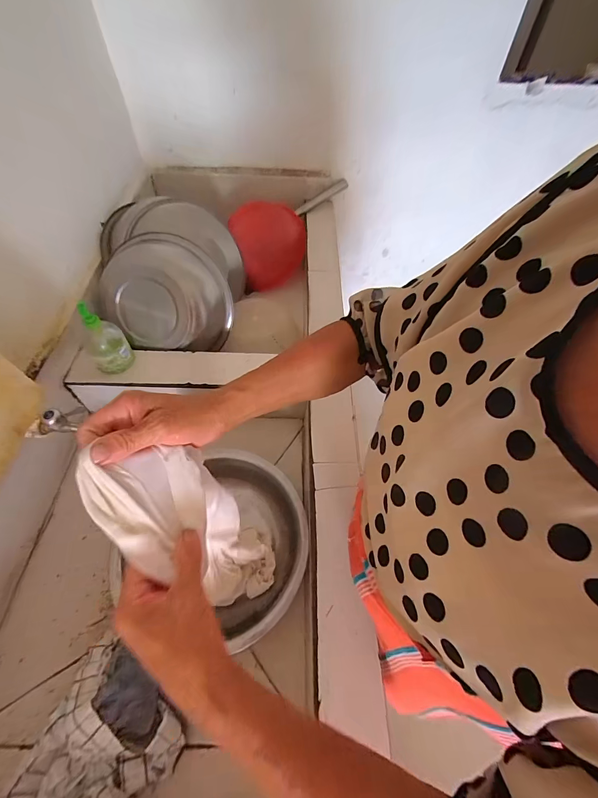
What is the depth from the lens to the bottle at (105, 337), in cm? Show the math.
Opposite edges: (82, 300), (121, 372)
Physical size across the line of sight ≈ 17.7 cm
Size in the image = √((121 - 82)² + (372 - 300)²) = 82 px
Focal length ≈ 340 px
Distance from the camera = focal length × physical size / size in the image = 340 × 17.7 / 82 = 73.4 cm
